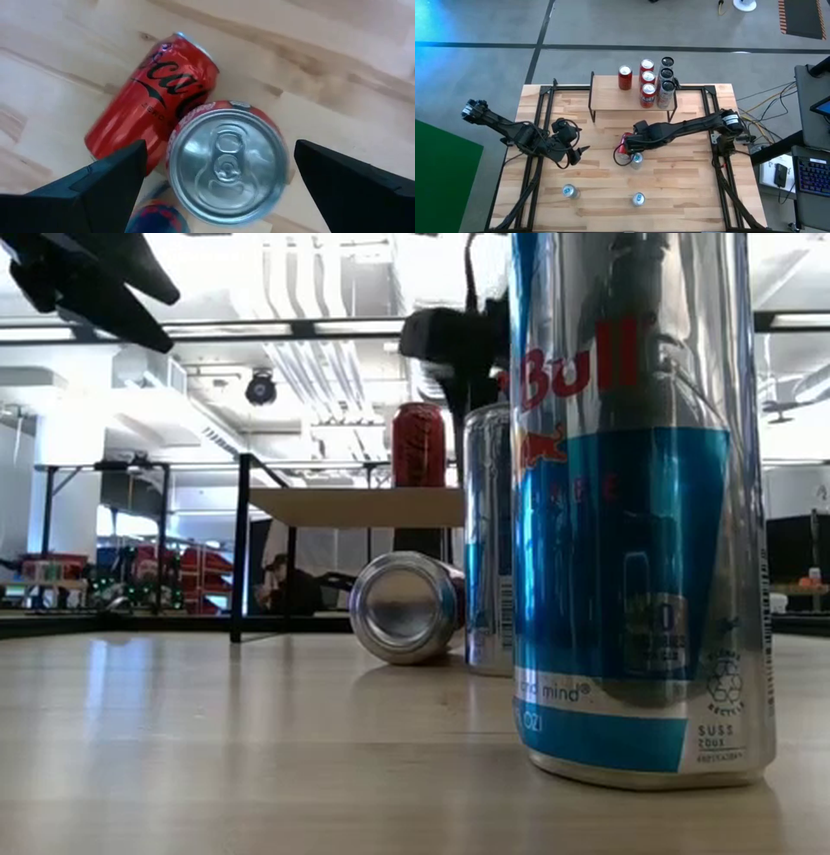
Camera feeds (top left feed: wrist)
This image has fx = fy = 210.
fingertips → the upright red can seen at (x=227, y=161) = 1.3cm
